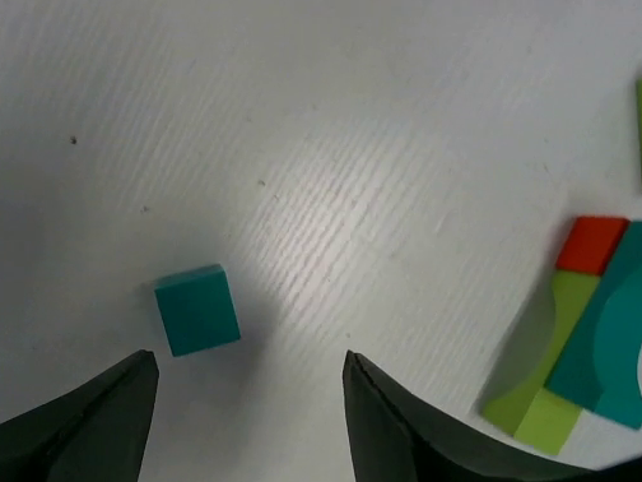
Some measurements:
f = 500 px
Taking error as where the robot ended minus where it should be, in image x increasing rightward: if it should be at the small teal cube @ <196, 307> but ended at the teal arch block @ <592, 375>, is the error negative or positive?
positive

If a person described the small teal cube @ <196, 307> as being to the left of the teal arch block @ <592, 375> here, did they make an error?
no

